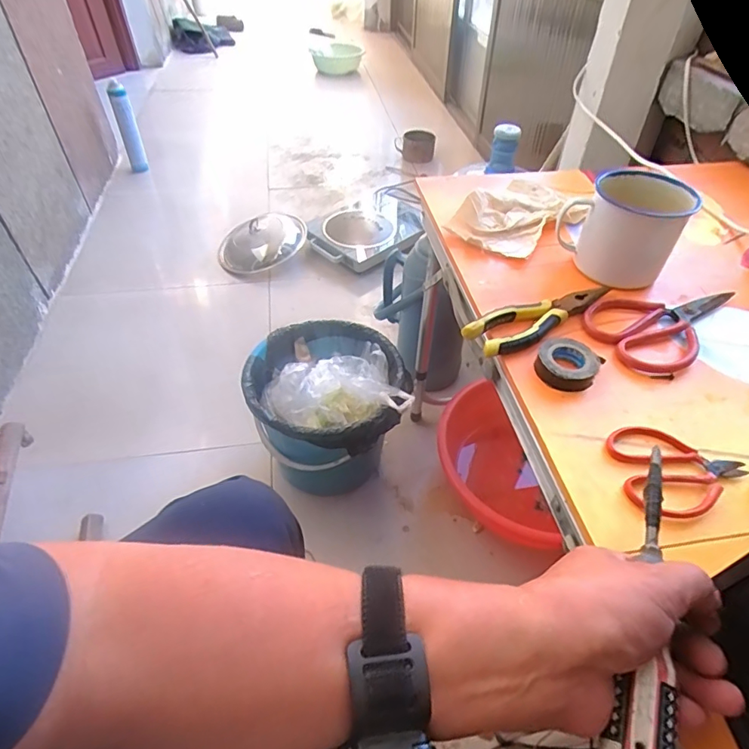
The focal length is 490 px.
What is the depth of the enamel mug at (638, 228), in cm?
55.1
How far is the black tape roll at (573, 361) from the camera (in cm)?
45.8
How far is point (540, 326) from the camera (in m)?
0.495
